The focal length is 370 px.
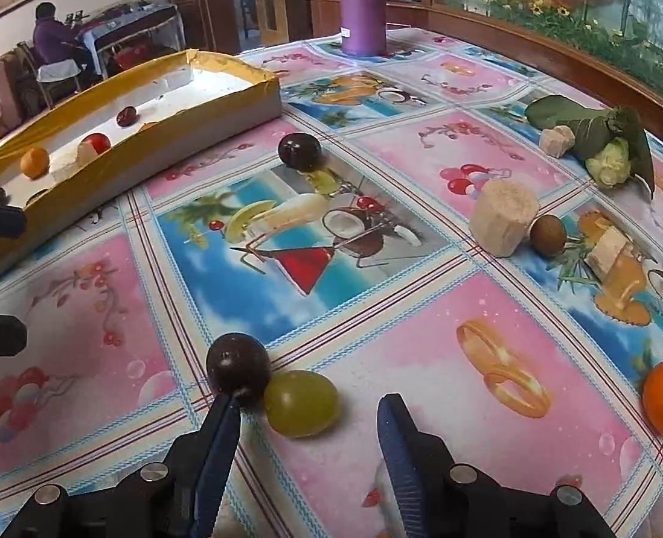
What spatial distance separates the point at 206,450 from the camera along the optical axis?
0.08 m

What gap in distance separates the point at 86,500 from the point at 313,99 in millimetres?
349

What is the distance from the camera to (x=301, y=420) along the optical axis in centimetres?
11.2

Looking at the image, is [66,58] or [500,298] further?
[66,58]

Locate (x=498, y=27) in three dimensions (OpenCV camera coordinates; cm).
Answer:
(57.0, -82.4, 96.3)

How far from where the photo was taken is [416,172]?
0.771 ft

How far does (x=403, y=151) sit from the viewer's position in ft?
0.84

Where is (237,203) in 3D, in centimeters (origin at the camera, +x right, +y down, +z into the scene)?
(-5.7, -4.0, 21.8)

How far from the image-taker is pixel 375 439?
0.401 feet

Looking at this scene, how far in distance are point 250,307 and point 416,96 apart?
281 mm

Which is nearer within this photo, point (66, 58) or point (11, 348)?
point (11, 348)

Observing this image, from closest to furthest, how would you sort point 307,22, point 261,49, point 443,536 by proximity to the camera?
point 443,536
point 261,49
point 307,22

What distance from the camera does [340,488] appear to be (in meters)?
0.11

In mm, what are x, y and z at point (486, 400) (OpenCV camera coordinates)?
(62, 50, 130)

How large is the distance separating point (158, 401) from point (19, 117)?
4.58 metres

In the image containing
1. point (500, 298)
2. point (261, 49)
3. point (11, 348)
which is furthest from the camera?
point (261, 49)

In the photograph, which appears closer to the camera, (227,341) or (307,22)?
(227,341)

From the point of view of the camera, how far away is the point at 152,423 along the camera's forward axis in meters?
0.12

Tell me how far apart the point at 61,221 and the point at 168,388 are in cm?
16.1

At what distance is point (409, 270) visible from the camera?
6.94 inches

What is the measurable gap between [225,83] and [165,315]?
0.931ft

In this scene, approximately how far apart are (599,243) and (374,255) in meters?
0.12

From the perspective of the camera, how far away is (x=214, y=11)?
9.572 feet
